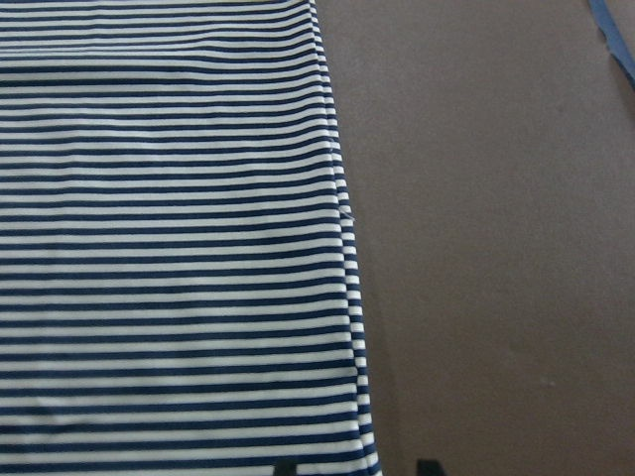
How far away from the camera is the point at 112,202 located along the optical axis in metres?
0.20

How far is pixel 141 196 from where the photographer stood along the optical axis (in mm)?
196

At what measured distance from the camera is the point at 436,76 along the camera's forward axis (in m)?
0.23

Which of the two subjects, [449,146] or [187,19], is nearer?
[449,146]

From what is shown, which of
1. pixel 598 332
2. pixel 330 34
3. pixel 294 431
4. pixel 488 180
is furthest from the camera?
pixel 330 34

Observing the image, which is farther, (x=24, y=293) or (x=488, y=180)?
(x=488, y=180)

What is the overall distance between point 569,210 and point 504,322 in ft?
0.20

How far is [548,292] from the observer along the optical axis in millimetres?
189

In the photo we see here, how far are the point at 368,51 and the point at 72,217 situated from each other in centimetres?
15.9

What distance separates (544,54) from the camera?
0.769 feet

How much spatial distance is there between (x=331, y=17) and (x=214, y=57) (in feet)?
0.21

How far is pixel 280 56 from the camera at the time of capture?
228mm

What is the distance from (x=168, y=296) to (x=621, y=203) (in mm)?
199

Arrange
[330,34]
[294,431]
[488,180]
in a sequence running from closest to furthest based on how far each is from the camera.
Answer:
[294,431]
[488,180]
[330,34]

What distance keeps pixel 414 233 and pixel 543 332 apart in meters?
0.06

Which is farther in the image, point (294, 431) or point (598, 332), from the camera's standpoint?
point (598, 332)

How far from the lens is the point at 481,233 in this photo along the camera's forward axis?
0.647 feet

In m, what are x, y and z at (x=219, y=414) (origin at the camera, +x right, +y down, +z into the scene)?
(-0.036, 0.064, 0.165)

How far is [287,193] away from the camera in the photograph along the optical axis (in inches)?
7.75

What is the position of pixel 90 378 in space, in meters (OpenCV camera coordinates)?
(-0.084, 0.052, 0.169)

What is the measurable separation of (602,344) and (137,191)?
20.1 centimetres

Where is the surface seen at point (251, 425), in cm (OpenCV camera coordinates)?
(-2.4, 6.8, 16.4)

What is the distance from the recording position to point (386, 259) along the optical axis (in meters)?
0.19
